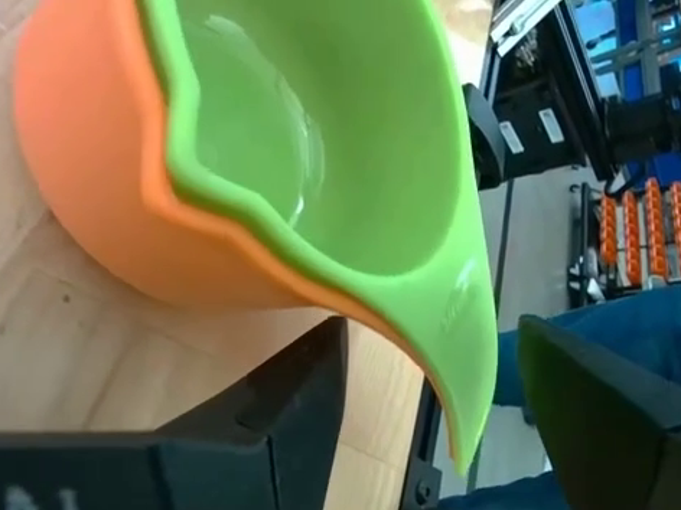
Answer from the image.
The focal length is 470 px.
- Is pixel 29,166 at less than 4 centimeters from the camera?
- No.
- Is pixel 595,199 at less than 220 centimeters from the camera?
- No.
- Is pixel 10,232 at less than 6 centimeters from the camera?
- No.
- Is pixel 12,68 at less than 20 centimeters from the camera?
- Yes.
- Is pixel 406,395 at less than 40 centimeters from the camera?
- Yes.
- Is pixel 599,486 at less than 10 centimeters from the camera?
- Yes.
